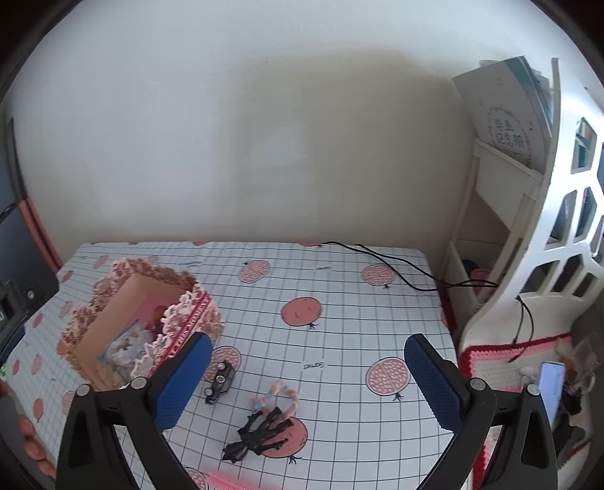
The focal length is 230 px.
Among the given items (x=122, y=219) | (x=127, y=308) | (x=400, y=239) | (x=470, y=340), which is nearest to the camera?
(x=470, y=340)

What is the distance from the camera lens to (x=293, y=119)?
0.402m

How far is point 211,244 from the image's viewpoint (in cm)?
56.9

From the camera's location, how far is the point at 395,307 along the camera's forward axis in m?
0.396

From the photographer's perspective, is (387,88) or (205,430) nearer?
(205,430)

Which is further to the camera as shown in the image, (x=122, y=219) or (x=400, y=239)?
(x=122, y=219)

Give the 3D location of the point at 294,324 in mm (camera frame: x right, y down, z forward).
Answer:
(-19, 97, 385)

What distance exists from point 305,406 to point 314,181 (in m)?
0.435

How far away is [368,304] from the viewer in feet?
1.334

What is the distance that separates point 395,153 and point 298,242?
1.067ft

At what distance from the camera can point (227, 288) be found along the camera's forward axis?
0.453 m

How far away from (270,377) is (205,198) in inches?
18.45

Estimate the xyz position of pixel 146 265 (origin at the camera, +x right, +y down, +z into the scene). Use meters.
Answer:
(-0.291, -0.001, 0.354)

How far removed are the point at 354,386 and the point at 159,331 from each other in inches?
13.75

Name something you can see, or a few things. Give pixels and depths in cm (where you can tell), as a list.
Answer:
- pastel braided hair tie (283,396)
- thin black cable (390,262)
- small black toy car (219,382): 28.0 cm
- pink comb (227,481)

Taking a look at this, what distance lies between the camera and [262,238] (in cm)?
61.1

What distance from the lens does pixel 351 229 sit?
55.6cm

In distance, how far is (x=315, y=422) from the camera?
10.29 inches
